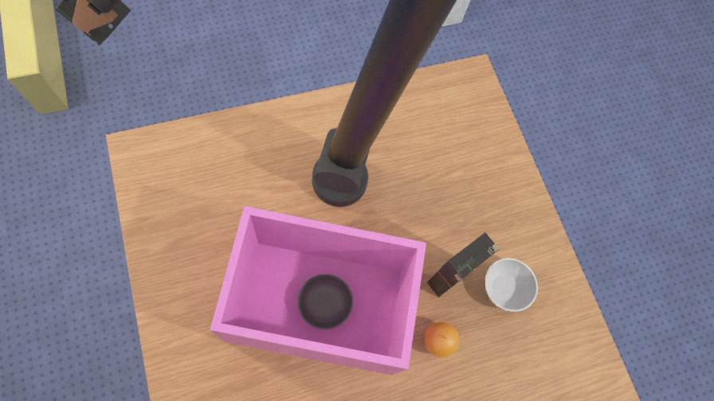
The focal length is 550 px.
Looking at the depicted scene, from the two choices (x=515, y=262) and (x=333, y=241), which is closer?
(x=333, y=241)

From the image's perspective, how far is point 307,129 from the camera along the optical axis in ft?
3.708

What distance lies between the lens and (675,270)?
1912 mm

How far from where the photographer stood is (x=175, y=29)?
2081 millimetres

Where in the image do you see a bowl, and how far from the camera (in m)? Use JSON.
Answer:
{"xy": [325, 301], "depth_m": 1.002}

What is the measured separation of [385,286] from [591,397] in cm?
42.1

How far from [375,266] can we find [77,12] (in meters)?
0.630

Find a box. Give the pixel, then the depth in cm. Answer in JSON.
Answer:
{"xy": [462, 264], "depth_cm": 87.9}

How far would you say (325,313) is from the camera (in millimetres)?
995

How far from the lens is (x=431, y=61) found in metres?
2.131

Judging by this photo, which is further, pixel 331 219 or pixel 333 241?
pixel 331 219

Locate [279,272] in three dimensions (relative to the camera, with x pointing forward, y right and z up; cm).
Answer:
(101.8, -14.4, -13.4)

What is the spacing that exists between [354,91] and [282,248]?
1.280 feet

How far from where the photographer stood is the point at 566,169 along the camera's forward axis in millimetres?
2017

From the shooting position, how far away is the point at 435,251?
1061 mm

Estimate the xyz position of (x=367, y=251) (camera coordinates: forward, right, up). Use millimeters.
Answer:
(951, 19, -89)

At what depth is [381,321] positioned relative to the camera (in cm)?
100.2

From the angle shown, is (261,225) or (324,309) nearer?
(261,225)

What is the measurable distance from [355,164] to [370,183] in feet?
0.544
